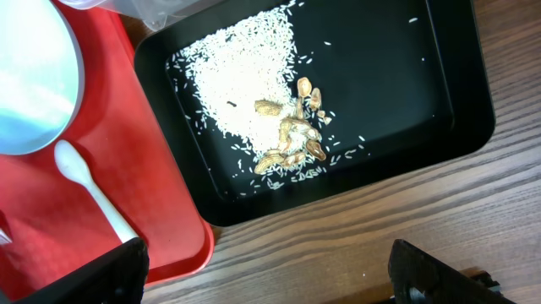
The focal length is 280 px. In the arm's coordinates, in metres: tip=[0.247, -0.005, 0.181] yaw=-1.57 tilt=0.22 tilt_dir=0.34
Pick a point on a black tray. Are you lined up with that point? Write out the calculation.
Black tray: pixel (410, 101)
Going straight down, the gripper lands at: (282, 146)
Error right in the picture ≈ 0.119 m
Error up in the picture ≈ 0.046 m
Picture right, in the arm's axes = (cos(yaw), sin(yaw)) = (cos(-1.57), sin(-1.57)) = (0.001, -1.000)
Picture up, in the arm's axes = (-sin(yaw), cos(yaw)) = (1.000, 0.001)
Move = error right * picture right + error up * picture up = 0.119 * (0.001, -1.000) + 0.046 * (1.000, 0.001) = (0.046, -0.119) m
Target = tip + move = (0.247, -0.005) + (0.046, -0.119) = (0.293, -0.124) m
Length of the move = sqrt(0.046^2 + (-0.119)^2) = 0.128 m
Lined up (within 0.02 m)? 0.128 >= 0.02, so no
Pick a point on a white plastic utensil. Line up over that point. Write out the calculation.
White plastic utensil: pixel (72, 165)
Going straight down, the gripper lands at: (282, 146)
Error right in the picture ≈ -0.232 m
Error up in the picture ≈ -0.026 m
Picture right, in the arm's axes = (cos(yaw), sin(yaw)) = (cos(-1.57), sin(-1.57)) = (0.001, -1.000)
Picture up, in the arm's axes = (-sin(yaw), cos(yaw)) = (1.000, 0.001)
Move = error right * picture right + error up * picture up = -0.232 * (0.001, -1.000) + (-0.026) * (1.000, 0.001) = (-0.026, 0.232) m
Target = tip + move = (0.247, -0.005) + (-0.026, 0.232) = (0.221, 0.227) m
Length of the move = sqrt((-0.026)^2 + 0.232^2) = 0.233 m
Already lined up (within 0.02 m)? 0.233 >= 0.02, so no
